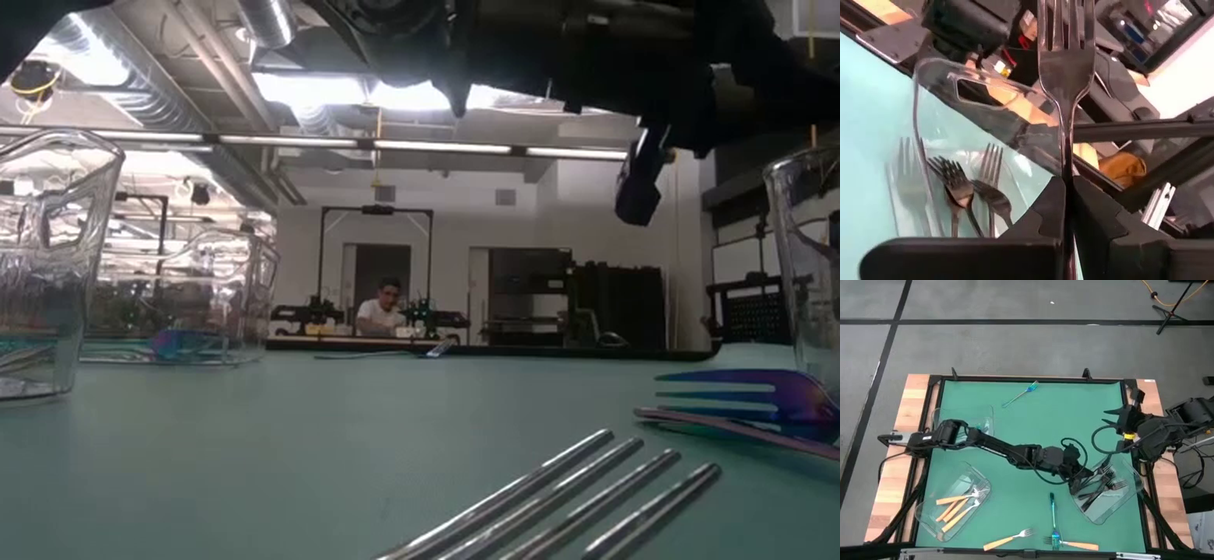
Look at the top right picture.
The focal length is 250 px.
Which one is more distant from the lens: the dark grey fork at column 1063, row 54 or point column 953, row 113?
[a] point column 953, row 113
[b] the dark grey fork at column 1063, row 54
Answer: a
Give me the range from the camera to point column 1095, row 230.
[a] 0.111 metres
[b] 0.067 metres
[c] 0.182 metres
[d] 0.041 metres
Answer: b
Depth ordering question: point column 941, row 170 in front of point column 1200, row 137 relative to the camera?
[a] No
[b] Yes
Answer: b
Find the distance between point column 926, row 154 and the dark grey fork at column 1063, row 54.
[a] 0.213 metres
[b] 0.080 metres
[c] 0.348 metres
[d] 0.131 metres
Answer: a
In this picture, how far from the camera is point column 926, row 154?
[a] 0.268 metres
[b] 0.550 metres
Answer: a
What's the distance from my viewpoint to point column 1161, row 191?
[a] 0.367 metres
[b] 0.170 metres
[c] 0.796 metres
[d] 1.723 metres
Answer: a
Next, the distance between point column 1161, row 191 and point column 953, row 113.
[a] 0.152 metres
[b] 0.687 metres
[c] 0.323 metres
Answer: c
